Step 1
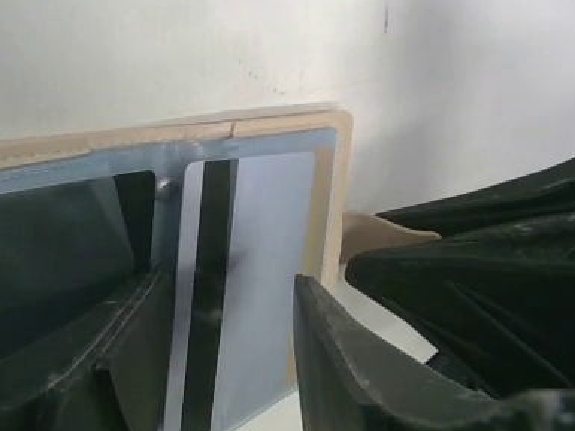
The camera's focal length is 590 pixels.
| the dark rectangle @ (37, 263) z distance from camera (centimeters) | 12 |
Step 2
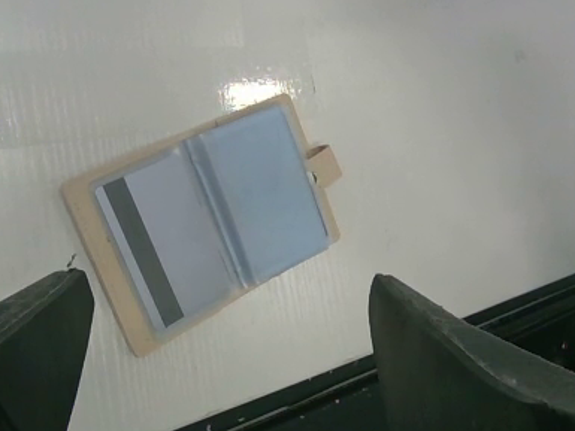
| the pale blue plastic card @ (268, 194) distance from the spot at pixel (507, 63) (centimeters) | 28 |
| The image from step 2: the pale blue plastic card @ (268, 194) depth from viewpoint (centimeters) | 35 |
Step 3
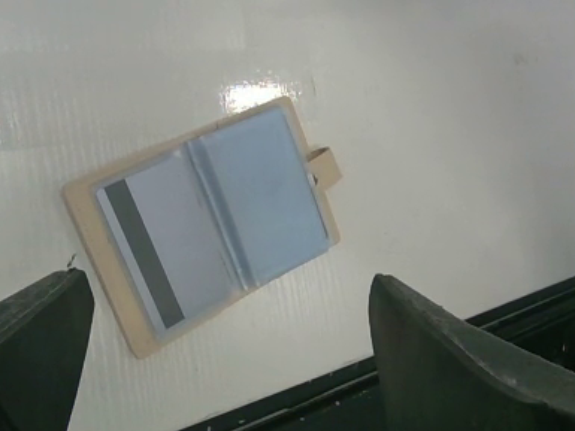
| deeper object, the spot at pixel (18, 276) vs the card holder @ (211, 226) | card holder @ (211, 226) |
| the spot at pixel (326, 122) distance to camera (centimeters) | 40 |
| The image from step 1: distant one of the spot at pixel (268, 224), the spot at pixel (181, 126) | spot at pixel (268, 224) |
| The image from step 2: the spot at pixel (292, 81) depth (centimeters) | 38 |
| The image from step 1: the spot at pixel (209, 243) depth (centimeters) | 16 |
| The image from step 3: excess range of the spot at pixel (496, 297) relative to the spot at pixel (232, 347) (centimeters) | 15 |
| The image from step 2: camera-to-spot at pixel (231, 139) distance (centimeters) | 34 |
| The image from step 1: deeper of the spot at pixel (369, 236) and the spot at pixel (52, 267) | spot at pixel (369, 236) |
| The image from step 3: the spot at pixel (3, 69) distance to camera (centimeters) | 28 |
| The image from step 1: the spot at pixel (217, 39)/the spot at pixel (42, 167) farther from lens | spot at pixel (217, 39) |
